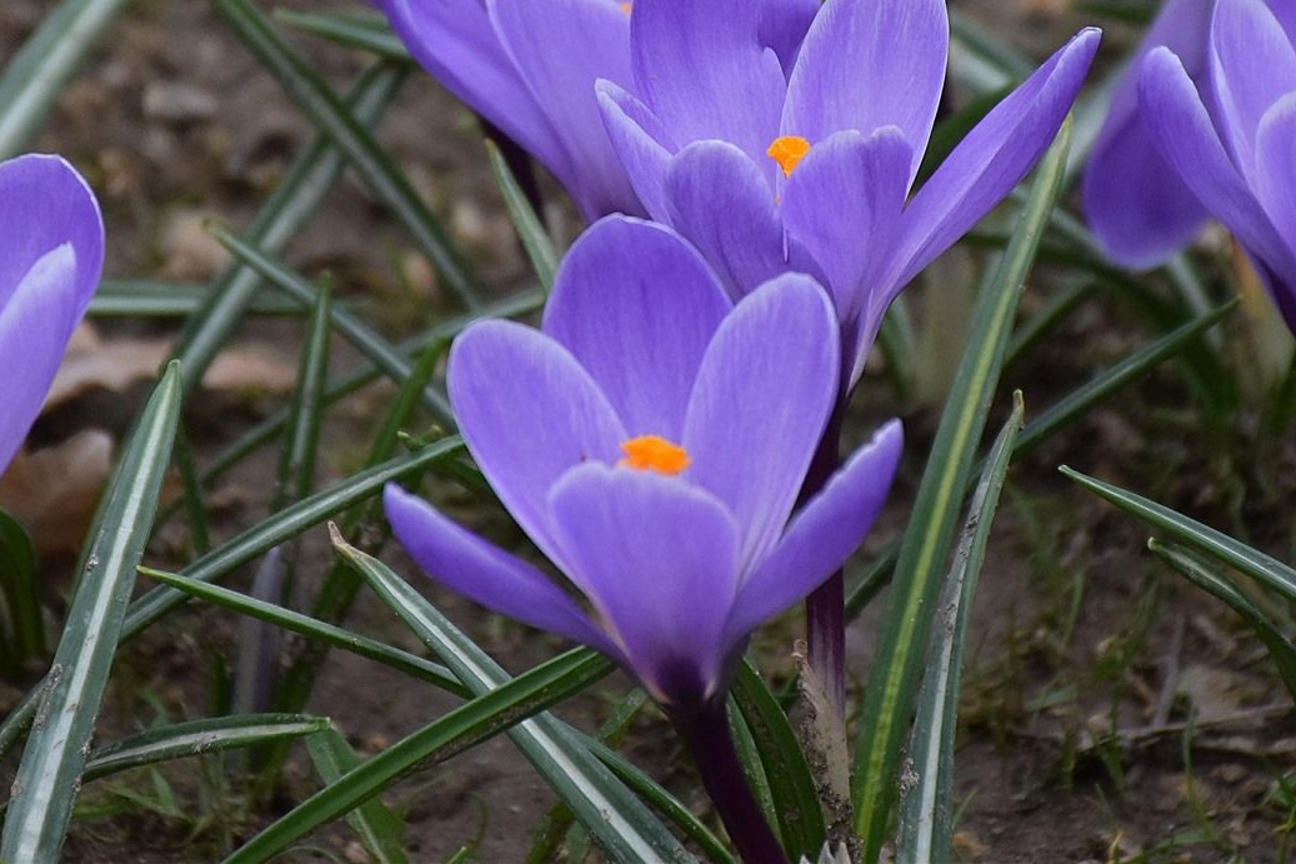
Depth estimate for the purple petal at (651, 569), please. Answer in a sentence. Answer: The purple petal at (651, 569) has a depth from the camera of 0.306 m.
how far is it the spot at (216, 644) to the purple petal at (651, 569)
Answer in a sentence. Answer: The vector from the spot at (216, 644) to the purple petal at (651, 569) has a length of 0.123 m.
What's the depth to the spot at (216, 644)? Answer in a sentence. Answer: The depth of the spot at (216, 644) is 0.418 m.
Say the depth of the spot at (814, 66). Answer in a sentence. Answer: Looking through the camera, the spot at (814, 66) is about 0.342 m away.
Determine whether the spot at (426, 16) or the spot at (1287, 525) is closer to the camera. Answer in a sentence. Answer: Between the spot at (426, 16) and the spot at (1287, 525), the one more in the foreground is the spot at (426, 16).
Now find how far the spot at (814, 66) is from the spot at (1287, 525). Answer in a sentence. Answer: The spot at (1287, 525) and the spot at (814, 66) sit about 0.127 m from each other.
